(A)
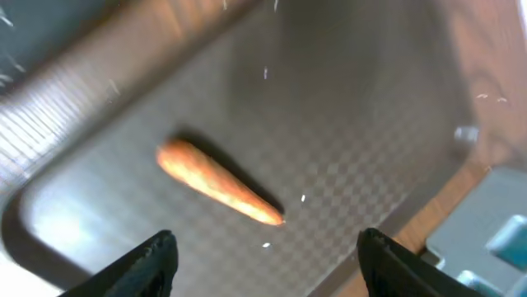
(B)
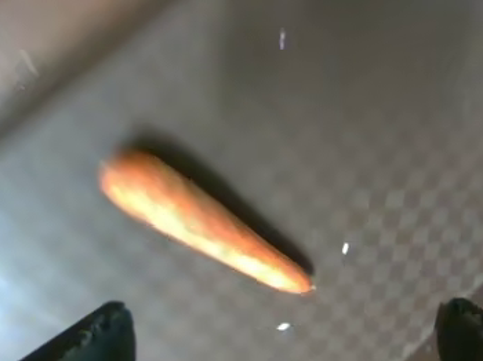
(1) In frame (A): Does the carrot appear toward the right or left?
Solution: Left.
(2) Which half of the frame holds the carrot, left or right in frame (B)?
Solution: Left.
